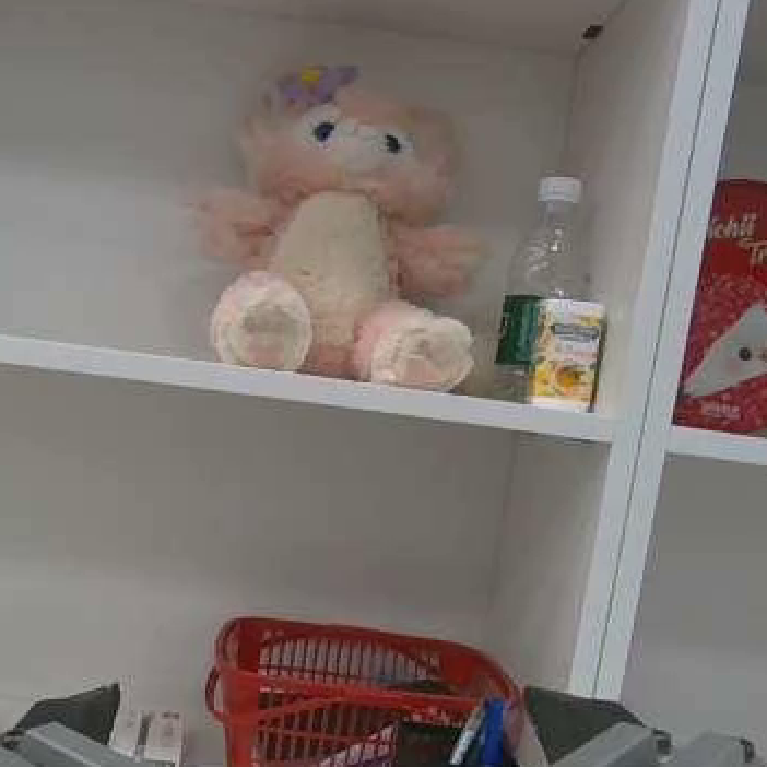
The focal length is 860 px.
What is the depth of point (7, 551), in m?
0.829
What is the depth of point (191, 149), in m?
0.781
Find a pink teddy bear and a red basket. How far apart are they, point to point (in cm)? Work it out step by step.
Pink teddy bear: pixel (328, 239), depth ≈ 67.5 cm
Red basket: pixel (320, 698), depth ≈ 65.3 cm
Offset across the image ≈ 35.7 cm
Depth offset = 67.5 − 65.3 = 2.2 cm
Total distance = √(offset across the image² + depth offset²) = √(35.7² + 2.2²) = 35.8 cm
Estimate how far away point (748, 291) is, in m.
0.725
